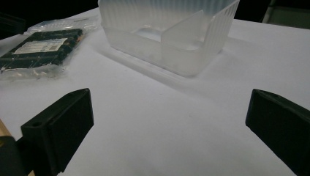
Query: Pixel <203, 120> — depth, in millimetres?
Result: Somewhere near 190 millimetres.
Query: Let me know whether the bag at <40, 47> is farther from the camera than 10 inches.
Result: yes
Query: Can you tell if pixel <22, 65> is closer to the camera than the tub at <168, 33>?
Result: no
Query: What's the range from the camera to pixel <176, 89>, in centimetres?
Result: Pixel <176, 89> sits about 23 centimetres away.
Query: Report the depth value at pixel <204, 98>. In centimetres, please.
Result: Around 22 centimetres.
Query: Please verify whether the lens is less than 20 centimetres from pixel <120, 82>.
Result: no
